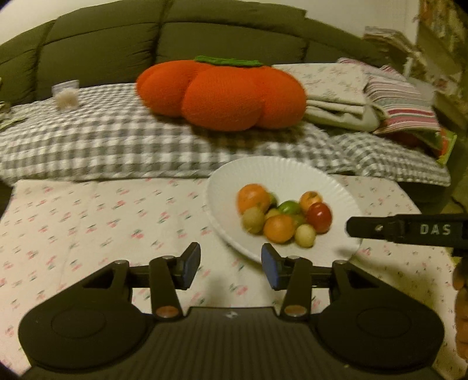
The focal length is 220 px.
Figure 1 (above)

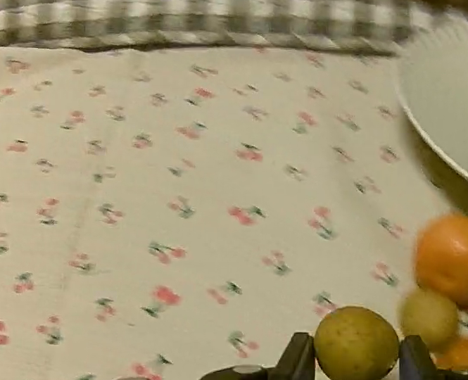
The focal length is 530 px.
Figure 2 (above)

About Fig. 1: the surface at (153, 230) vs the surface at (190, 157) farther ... The surface at (190, 157).
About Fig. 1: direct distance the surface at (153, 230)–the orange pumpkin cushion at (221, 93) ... 0.220 meters.
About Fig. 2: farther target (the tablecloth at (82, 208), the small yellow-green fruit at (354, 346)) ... The tablecloth.
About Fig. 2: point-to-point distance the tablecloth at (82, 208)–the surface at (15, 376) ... 0.101 meters.
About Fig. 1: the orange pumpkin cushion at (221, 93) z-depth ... 0.305 meters.
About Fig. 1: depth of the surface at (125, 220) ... 0.259 meters.
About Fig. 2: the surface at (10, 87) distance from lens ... 0.368 meters.
